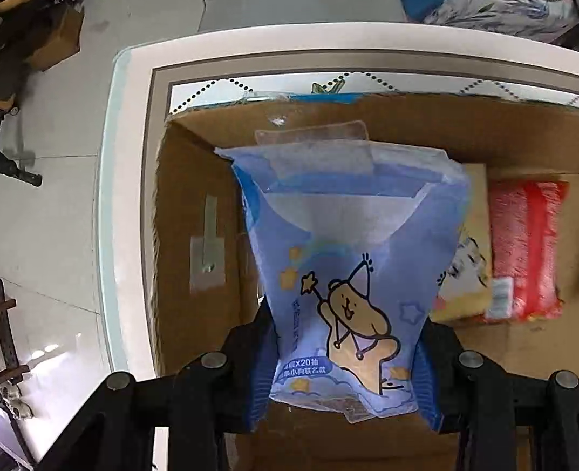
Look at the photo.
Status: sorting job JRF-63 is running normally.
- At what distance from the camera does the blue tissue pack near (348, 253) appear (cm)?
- approximately 8.8 cm
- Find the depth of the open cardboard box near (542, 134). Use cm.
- approximately 12.7 cm
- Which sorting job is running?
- The job running is JRF-63.
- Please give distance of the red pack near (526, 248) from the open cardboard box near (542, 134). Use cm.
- approximately 7.8 cm
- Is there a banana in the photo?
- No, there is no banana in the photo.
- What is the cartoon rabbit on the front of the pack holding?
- The cartoon on the pack is a bear, not a rabbit, and it holds a wand with a star on it.
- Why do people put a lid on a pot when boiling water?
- A lid keeps the heat in, so the water boils faster.
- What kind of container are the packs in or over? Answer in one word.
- Box
